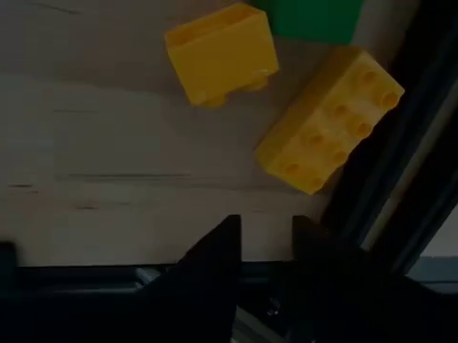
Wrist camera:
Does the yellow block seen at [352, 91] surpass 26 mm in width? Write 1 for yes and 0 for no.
1
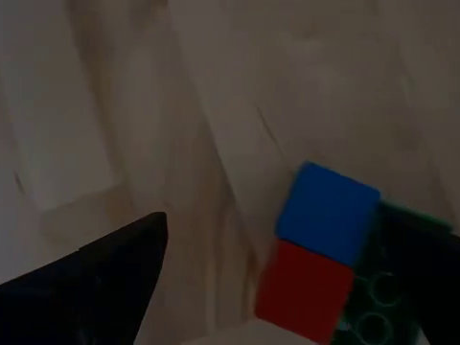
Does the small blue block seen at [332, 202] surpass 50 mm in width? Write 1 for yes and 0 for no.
0
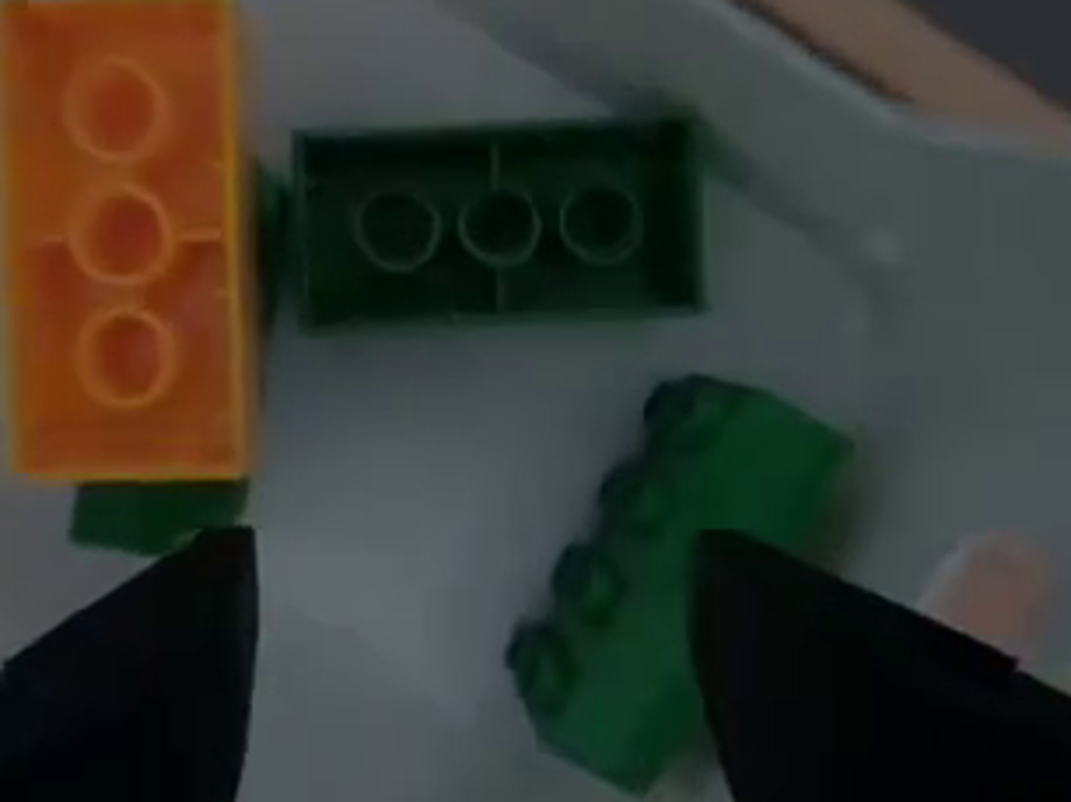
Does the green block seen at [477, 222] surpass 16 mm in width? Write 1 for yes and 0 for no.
1
